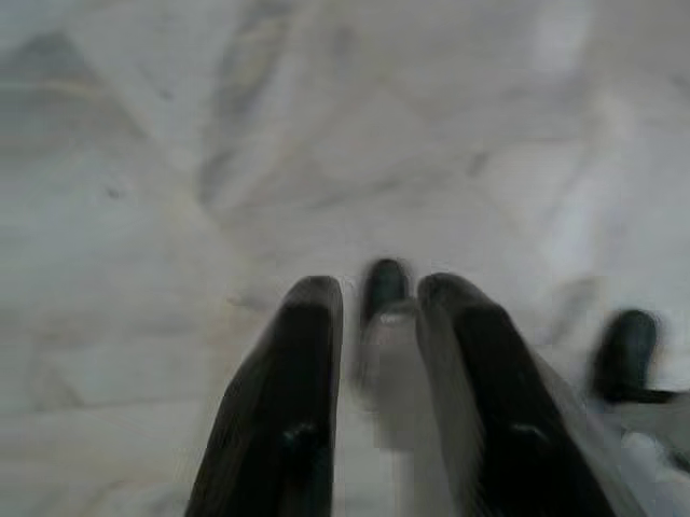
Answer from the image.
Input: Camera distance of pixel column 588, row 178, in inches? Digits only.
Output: 23.5
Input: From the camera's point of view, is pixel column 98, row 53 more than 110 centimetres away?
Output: no
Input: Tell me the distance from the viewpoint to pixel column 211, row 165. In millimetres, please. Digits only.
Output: 668
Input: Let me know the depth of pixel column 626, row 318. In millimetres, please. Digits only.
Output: 581
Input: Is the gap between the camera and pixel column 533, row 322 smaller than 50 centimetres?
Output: no
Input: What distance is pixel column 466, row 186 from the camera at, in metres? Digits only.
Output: 0.607
